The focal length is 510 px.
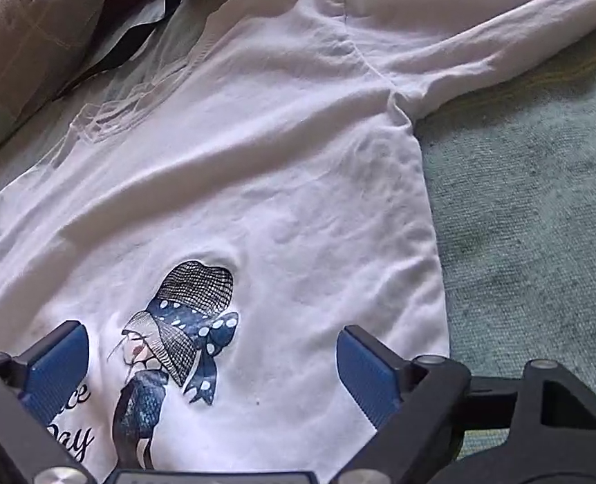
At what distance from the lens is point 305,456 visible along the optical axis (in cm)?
16.7

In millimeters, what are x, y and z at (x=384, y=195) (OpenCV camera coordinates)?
(36, -19, 211)

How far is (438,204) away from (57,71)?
656mm

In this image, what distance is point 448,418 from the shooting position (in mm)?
78

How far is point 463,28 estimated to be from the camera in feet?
0.77

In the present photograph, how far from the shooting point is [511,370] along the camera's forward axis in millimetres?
148

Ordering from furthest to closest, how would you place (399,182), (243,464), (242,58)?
(242,58)
(399,182)
(243,464)

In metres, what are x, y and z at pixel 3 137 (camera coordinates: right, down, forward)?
(-0.464, -0.166, 0.711)

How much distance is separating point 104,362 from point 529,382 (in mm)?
215

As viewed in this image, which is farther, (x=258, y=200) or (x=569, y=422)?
(x=258, y=200)

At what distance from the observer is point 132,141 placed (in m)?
0.38

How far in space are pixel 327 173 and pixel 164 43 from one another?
0.35m

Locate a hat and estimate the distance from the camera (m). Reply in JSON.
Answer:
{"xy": [182, 325], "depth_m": 0.229}

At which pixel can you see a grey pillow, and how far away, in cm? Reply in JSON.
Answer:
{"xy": [36, 23], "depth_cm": 62.0}

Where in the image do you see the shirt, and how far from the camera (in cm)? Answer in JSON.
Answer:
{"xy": [232, 166], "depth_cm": 27.3}

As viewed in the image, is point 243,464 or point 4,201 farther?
point 4,201

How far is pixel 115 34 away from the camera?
63.3 centimetres

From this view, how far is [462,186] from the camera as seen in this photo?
0.19 m

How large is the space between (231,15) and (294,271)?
0.27 m

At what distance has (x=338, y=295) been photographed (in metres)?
0.20
